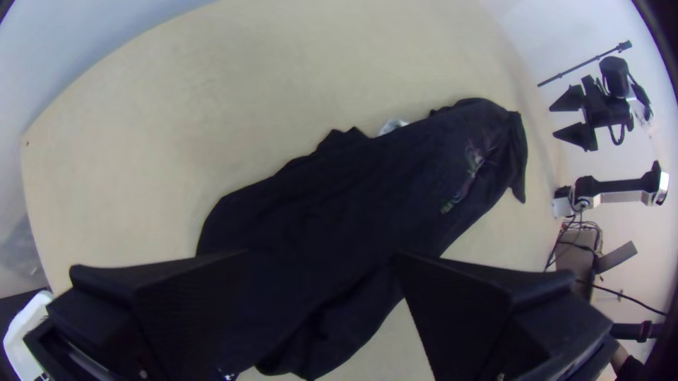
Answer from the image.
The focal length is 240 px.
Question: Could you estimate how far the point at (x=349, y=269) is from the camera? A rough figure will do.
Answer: 0.23 m.

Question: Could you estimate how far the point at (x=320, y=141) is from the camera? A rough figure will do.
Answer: 0.26 m.

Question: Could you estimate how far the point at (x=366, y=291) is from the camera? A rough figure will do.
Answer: 0.23 m.

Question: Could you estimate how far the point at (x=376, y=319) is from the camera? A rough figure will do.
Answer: 0.23 m.

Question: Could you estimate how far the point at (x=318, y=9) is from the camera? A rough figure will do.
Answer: 0.29 m.

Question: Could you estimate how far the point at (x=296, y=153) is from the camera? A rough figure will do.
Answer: 0.25 m.

